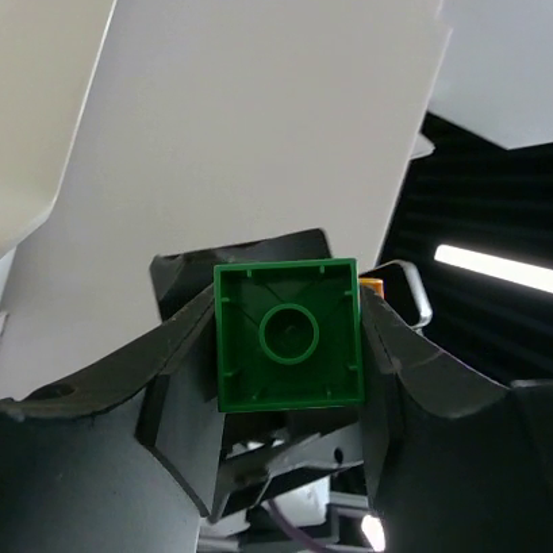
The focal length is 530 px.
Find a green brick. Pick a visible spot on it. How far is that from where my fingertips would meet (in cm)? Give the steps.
Where the fingertips would meet: at (301, 294), depth ~ 14.9 cm
Green brick: at (287, 333), depth ~ 12.6 cm
Ahead = object depth - fingertip depth = 12.6 - 14.9 = -2.3 cm
Right of the fingertips ~ -0.2 cm
Down from the fingertips ~ 0.7 cm
Straight-line distance = sqrt(ahead**2 + right**2 + down**2) = sqrt((-2.3)**2 + (-0.2)**2 + 0.7**2) = 2.4 cm
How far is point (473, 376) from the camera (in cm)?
8.1
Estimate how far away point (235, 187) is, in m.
0.826
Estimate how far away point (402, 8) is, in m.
0.871
